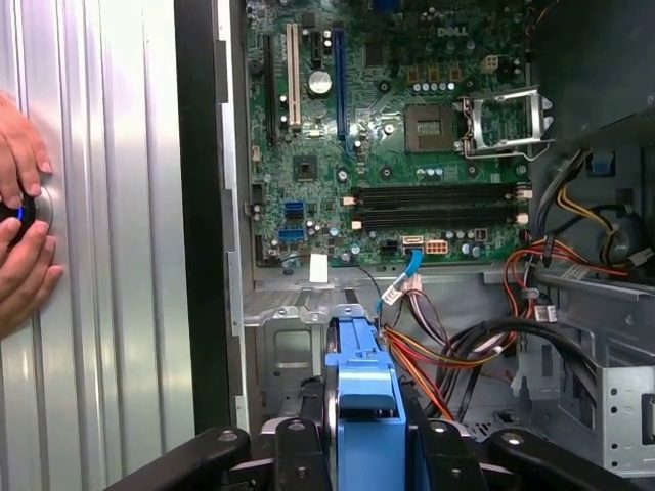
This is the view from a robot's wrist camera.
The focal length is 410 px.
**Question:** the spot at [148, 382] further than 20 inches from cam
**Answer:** No.

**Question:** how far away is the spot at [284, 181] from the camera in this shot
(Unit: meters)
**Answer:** 0.355 meters.

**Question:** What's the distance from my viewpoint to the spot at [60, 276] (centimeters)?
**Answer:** 37.9 centimeters.

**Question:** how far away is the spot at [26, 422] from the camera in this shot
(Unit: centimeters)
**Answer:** 38.1 centimeters.

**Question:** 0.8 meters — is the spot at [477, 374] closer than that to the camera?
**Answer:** Yes.

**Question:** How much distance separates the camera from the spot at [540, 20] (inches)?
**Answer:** 13.2 inches.

